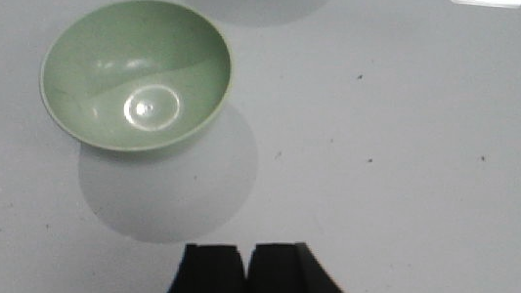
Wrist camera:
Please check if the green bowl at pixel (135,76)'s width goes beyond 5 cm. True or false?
true
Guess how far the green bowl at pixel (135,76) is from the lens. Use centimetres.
40.9 cm
